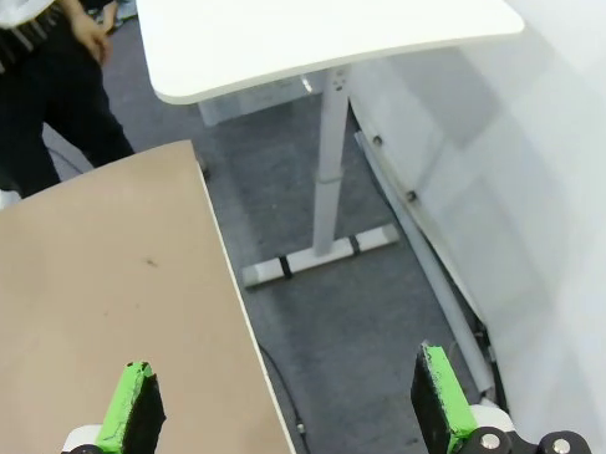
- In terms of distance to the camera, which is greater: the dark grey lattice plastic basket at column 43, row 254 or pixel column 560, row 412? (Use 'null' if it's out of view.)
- null
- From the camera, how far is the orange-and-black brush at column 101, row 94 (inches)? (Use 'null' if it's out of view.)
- null
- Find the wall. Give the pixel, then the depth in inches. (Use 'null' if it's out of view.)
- column 601, row 142, 26.1 inches
